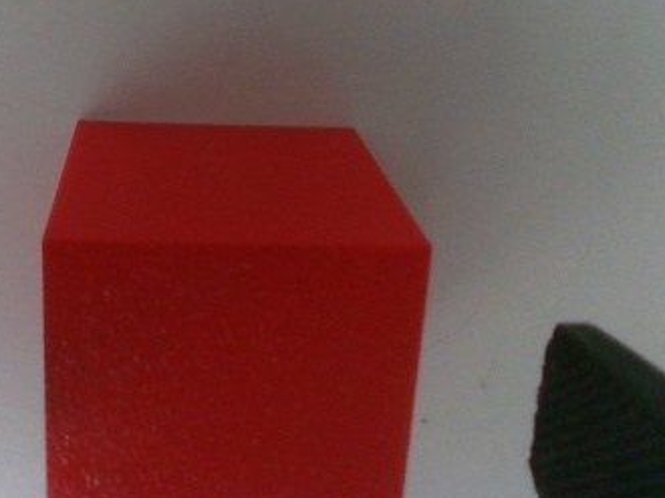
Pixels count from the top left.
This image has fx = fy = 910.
> I'd like the distance from the camera to the red cube at pixel (234, 327). Use centimeters. A rough figure will do. Tell me briefly.
Around 11 cm.
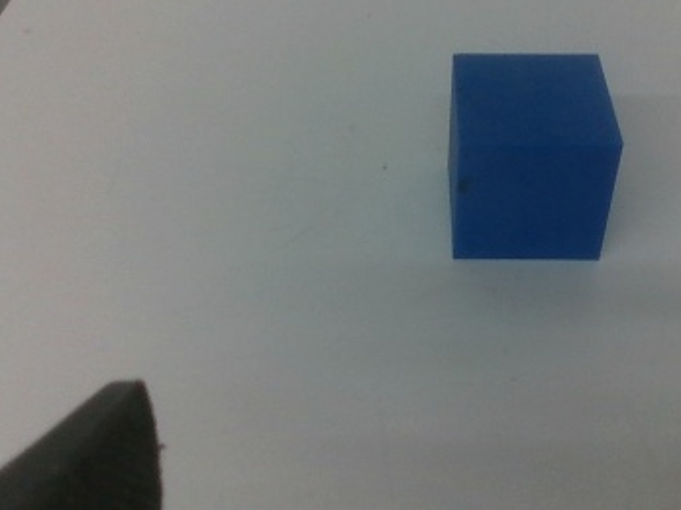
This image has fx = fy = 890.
> I'd like the distance from the camera to the blue cube at pixel (532, 157). Use centimeters. A rough figure will do. Tell me briefly.
Around 26 cm.
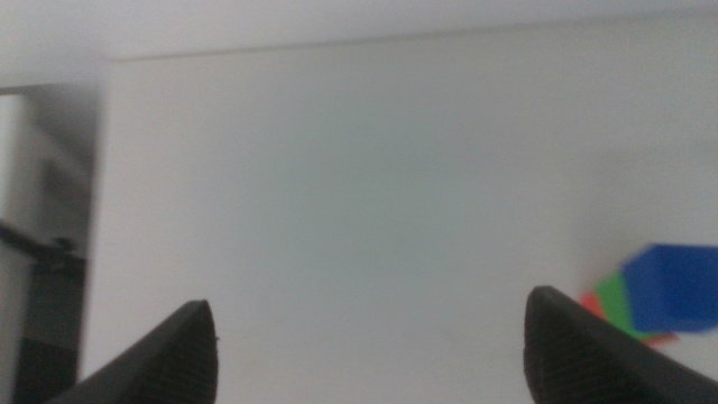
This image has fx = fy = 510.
> I'd like the distance from the camera to the blue cube at pixel (677, 287). Use centimeters. A rough figure will do. Tell me briefly.
Around 32 cm.
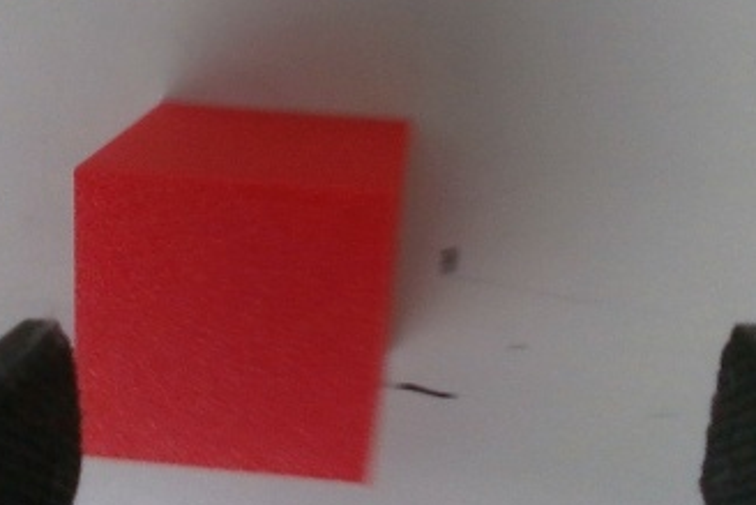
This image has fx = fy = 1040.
> I'd like the distance from the camera to the red cube at pixel (240, 282). Use centimeters. A rough figure will do. Tell me briefly.
Around 15 cm.
